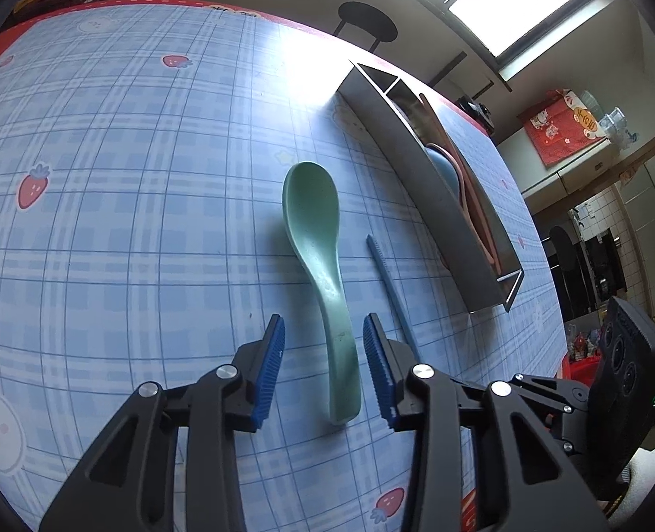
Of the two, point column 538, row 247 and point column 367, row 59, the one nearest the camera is point column 367, row 59.
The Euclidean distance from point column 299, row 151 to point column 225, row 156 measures 57 mm.
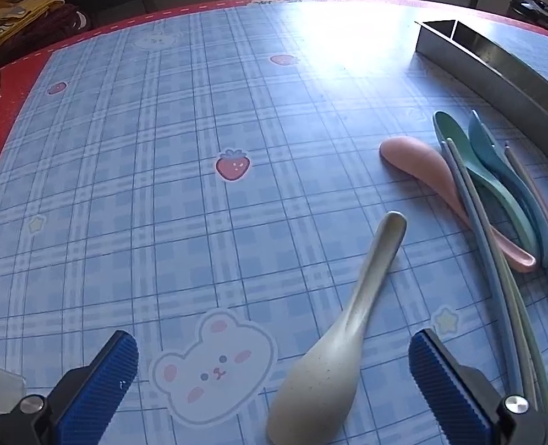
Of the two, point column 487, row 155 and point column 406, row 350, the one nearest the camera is point column 406, row 350.
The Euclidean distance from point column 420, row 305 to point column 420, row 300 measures 3 mm.
